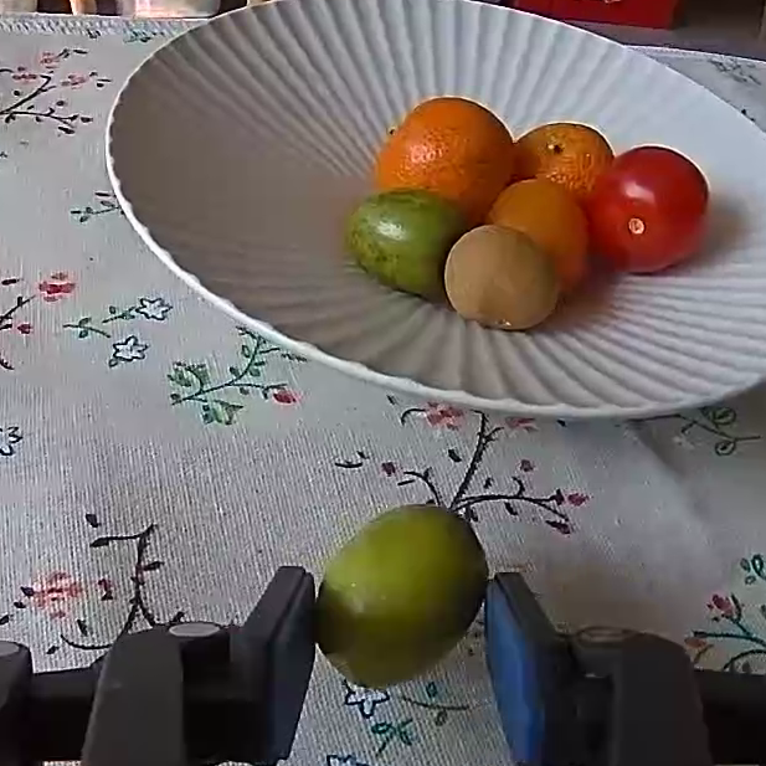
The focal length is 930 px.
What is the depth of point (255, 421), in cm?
21.6
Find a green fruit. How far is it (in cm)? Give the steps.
Location: (401, 591)
Edges: (332, 662), (468, 526)
Size in the image = √((468 - 332)² + (662 - 526)²) = 192 px
Physical size ≈ 3.2 cm
Depth = focal length · physical size / size in the image = 930 · 3.2 / 192 = 15.5 cm
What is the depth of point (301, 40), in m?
0.298
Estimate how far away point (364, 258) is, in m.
0.242
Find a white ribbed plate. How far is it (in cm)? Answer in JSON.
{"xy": [250, 132], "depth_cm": 27.0}
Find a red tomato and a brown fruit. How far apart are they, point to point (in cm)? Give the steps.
Red tomato: pixel (649, 204), depth ≈ 24.1 cm
Brown fruit: pixel (498, 272), depth ≈ 22.3 cm
Gap across the image ≈ 4.9 cm
Depth gap = 24.1 - 22.3 = 1.8 cm
Straight-line distance = √(gap across the image² + depth gap²) = √(4.9² + 1.8²) = 5.2 cm
